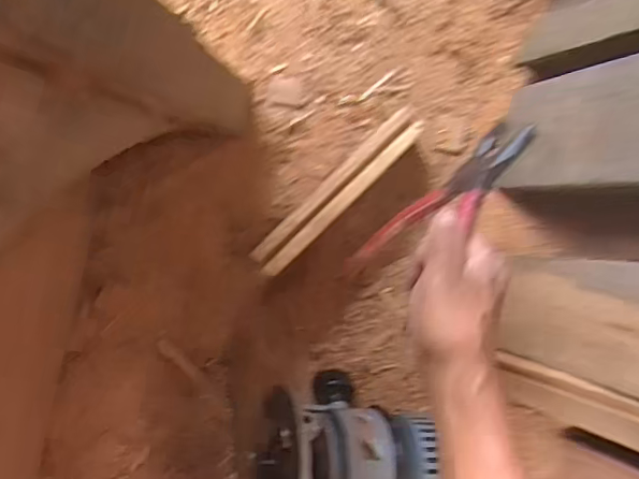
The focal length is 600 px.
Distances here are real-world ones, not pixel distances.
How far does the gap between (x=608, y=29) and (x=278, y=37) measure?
34.0cm

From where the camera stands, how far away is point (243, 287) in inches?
28.82

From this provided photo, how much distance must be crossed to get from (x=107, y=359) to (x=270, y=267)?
23.6cm

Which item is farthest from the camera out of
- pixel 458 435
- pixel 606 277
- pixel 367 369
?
pixel 367 369

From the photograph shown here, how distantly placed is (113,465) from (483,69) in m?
0.659

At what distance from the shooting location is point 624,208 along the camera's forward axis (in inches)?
21.93

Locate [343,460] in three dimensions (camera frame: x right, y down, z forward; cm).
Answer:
(2.3, 22.3, 60.5)

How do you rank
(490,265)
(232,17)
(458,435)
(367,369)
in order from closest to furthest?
1. (458,435)
2. (490,265)
3. (232,17)
4. (367,369)

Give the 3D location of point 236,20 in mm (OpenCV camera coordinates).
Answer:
(-94, -248, 674)

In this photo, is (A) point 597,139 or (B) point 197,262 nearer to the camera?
(A) point 597,139

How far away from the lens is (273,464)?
62.8 centimetres

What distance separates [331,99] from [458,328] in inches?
15.75

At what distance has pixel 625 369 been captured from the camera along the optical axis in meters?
0.500

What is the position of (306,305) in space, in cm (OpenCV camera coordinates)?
(-1.6, 8.2, 74.5)

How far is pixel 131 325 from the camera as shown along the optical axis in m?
0.722

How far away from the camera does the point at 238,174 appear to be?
705mm

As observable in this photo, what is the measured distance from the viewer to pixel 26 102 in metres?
0.323

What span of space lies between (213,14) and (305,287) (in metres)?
0.339

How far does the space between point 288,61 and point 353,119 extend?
10.2 cm

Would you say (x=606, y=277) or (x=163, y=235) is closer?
(x=606, y=277)

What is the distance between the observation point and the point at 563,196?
0.607m

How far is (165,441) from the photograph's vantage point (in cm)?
75.7
